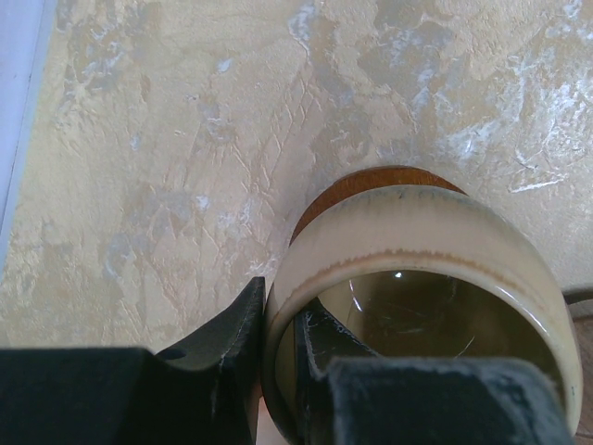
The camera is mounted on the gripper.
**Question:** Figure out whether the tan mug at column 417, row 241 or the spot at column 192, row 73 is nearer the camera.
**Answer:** the tan mug at column 417, row 241

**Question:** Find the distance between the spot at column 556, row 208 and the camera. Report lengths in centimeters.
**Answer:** About 17.3 cm from the camera.

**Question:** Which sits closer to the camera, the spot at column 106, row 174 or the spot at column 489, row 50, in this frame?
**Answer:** Going with the spot at column 489, row 50.

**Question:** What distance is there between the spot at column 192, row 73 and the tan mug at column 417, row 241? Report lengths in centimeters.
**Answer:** My estimate is 16.3 cm.

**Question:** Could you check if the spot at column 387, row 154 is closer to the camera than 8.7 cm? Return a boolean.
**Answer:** False

